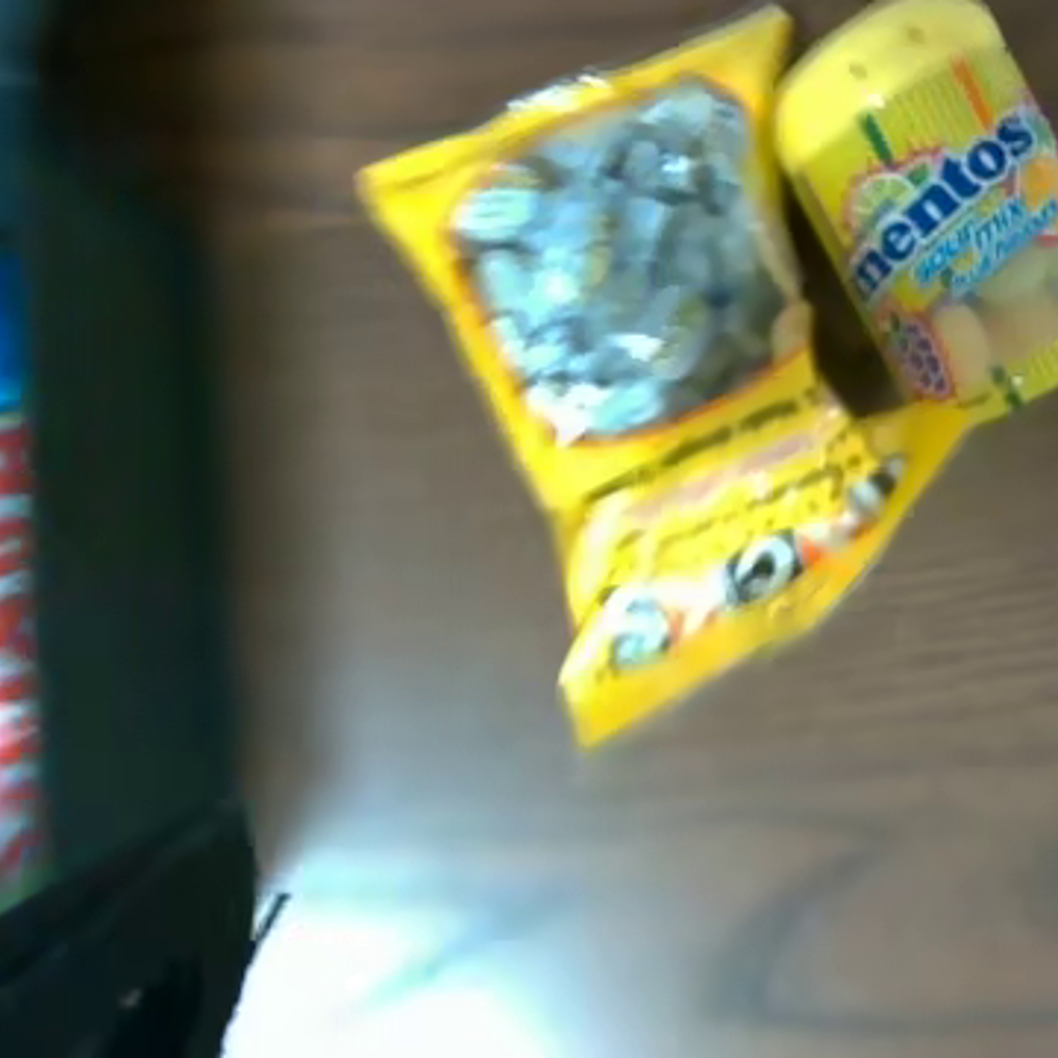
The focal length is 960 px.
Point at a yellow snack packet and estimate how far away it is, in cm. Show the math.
Pixel: (583, 218)
Endpoints: (566, 83), (786, 638)
Span in pixels = sqrt((786 - 566)^2 + (638 - 83)^2) = 597 px
True span ≈ 14.2 cm
Depth = focal length * true span / span in pixels = 960 * 14.2 / 597 = 22.8 cm
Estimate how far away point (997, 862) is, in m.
0.26
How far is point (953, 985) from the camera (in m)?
0.26
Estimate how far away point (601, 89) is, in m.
0.23
